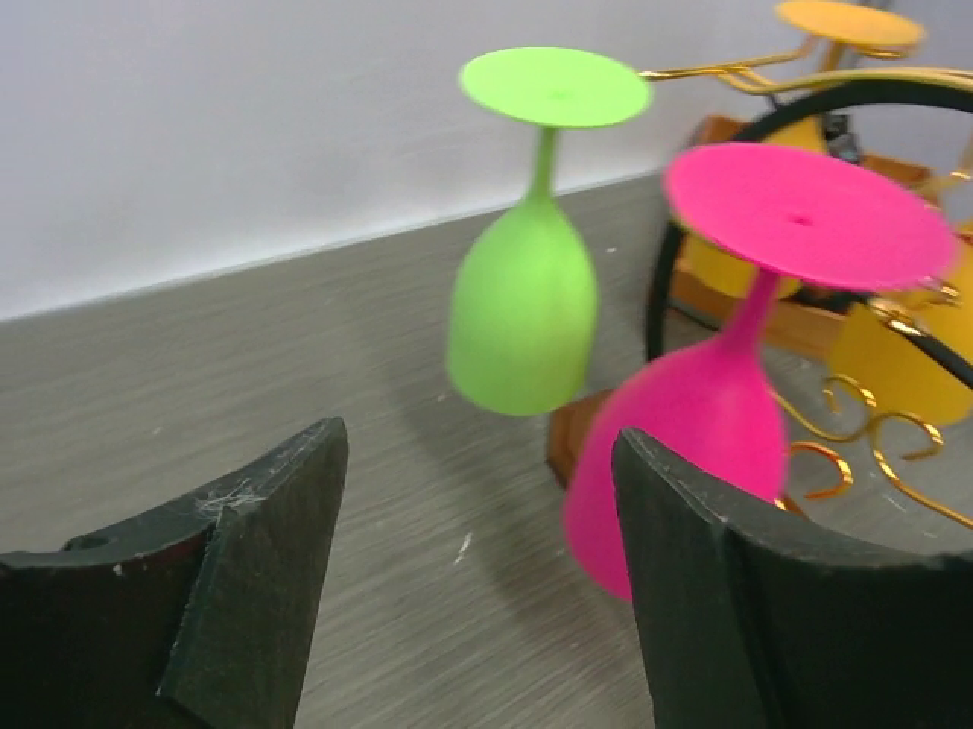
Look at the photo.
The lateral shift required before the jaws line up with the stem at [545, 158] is 3 centimetres to the right.
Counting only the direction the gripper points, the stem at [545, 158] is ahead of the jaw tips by 15 centimetres.
